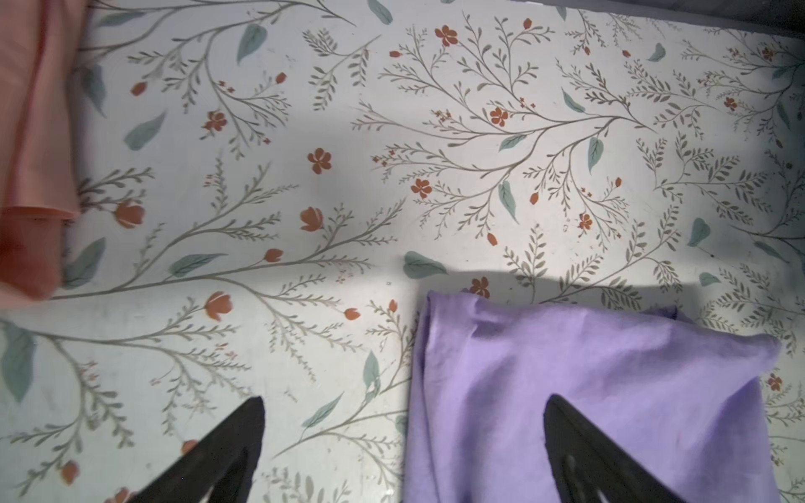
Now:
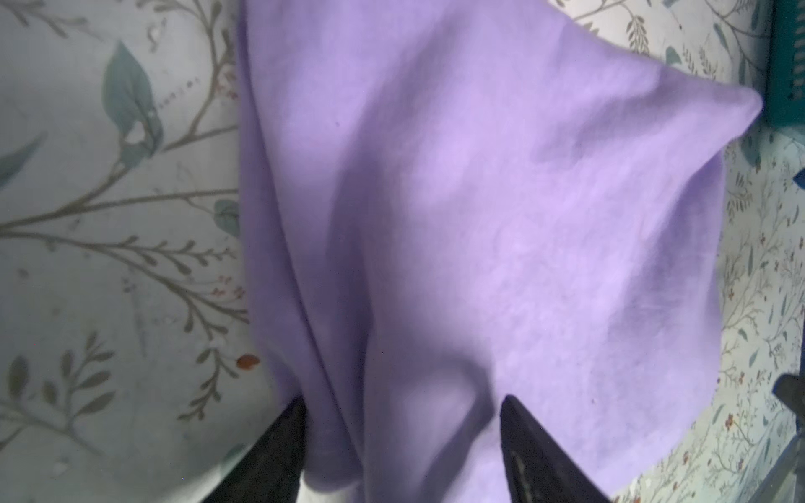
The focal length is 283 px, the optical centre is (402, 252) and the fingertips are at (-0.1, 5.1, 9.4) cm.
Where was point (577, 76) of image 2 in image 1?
[599, 343]
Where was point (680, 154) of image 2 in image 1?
[698, 392]
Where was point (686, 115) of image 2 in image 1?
[694, 367]
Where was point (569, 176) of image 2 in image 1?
[600, 407]
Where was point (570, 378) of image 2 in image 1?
out of view
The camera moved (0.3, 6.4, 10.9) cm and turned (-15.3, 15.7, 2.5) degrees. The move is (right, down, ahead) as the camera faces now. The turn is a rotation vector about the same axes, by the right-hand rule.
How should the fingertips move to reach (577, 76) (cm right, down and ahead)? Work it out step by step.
In image 1: (599, 343)
Lens distortion: small, but non-square pixels can throw off triangulation
Depth by eye ~ 9.8 cm
Right of the camera ~ 6.1 cm
Down from the camera ~ -5.7 cm
From the fingertips = (right, down, depth) - fingertips = (6.1, -5.7, 9.8) - (-0.1, 5.1, 9.4) = (6.2, -10.8, 0.4) cm
Between the fingers? no
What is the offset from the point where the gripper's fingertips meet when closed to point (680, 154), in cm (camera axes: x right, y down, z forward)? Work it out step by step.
In image 1: (698, 392)
Lens distortion: small, but non-square pixels can throw off triangulation
Depth by eye ~ 11.9 cm
Right of the camera ~ 11.7 cm
Down from the camera ~ -3.8 cm
From the fingertips = (right, down, depth) - fingertips = (11.7, -3.8, 11.9) - (-0.1, 5.1, 9.4) = (11.8, -8.9, 2.5) cm
Between the fingers? no
